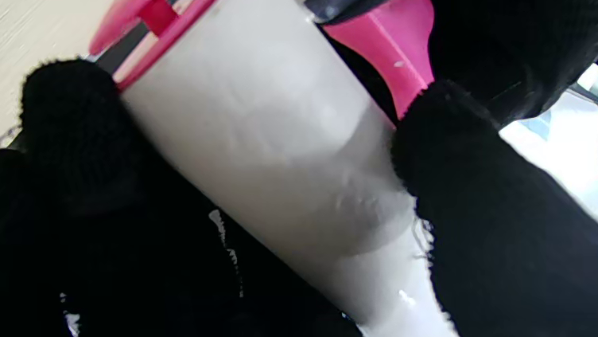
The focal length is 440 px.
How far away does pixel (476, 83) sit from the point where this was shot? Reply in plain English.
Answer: Looks like 0.133 m.
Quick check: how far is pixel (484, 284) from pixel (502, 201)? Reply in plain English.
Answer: Somewhere around 0.013 m.
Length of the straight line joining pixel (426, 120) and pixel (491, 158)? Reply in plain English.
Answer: 0.014 m or so.
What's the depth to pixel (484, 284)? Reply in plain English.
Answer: Approximately 0.066 m.
